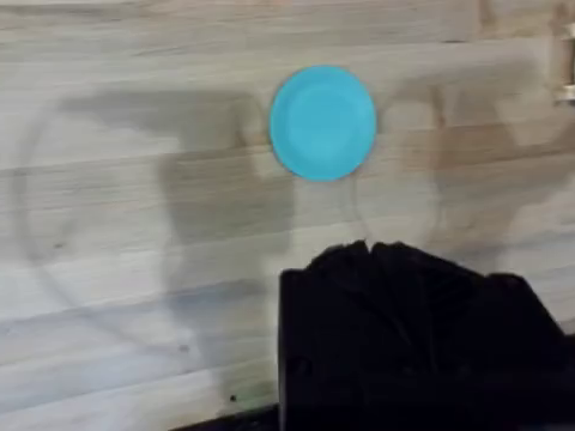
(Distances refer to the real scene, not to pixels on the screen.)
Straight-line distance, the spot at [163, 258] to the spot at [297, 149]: 6.9 inches.
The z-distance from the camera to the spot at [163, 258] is 17.0 inches.
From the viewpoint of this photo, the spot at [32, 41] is 14.8 inches away.
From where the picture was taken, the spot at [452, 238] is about 20.6 inches away.
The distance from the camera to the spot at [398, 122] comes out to 18.9 inches.
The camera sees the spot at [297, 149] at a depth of 17.7 inches.
